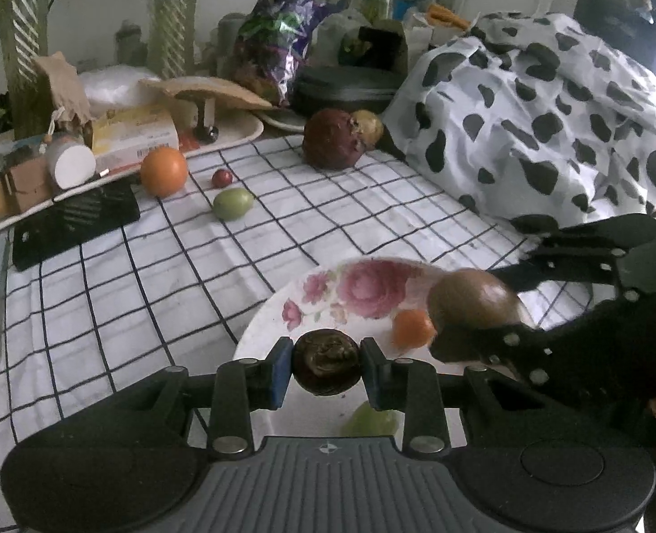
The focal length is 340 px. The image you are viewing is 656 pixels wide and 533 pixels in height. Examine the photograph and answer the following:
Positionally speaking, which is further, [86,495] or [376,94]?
[376,94]

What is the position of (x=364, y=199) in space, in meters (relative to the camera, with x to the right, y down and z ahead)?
(0.040, -0.073, 0.362)

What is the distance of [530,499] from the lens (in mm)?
38

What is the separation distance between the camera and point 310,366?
135mm

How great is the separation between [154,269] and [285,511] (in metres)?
0.25

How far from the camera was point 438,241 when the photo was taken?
1.091 feet

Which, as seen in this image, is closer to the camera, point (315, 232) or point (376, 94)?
point (315, 232)

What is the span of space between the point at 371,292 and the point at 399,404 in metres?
0.14

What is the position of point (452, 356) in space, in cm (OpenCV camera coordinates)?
(6.7, 4.8, 16.6)

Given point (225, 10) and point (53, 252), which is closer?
point (53, 252)

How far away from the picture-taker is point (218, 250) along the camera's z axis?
0.911ft

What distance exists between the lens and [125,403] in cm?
7.1

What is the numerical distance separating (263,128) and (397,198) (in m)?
0.20

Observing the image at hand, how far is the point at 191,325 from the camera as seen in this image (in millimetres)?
223

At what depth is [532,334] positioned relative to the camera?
122mm

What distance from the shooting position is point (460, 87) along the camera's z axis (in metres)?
0.45

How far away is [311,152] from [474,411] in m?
0.35
